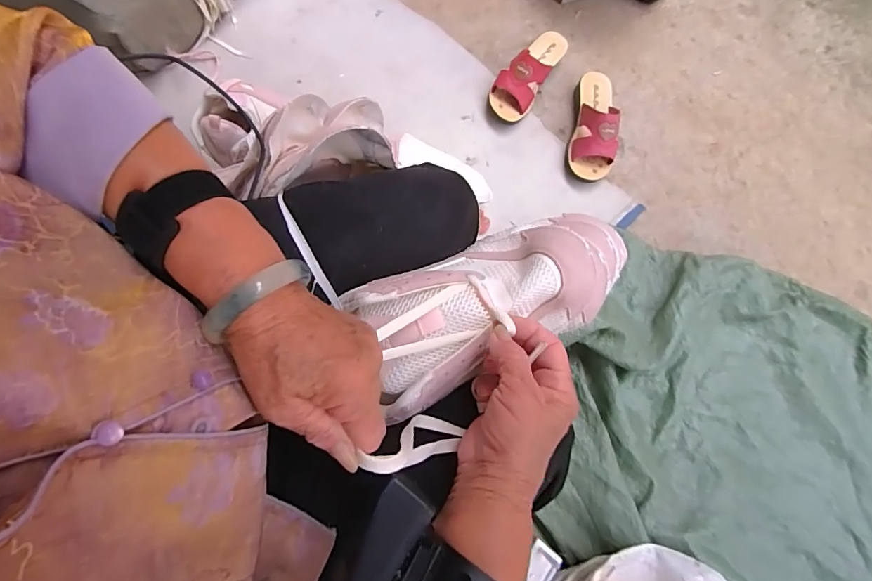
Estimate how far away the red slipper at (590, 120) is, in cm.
81.5
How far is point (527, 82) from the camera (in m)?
0.807
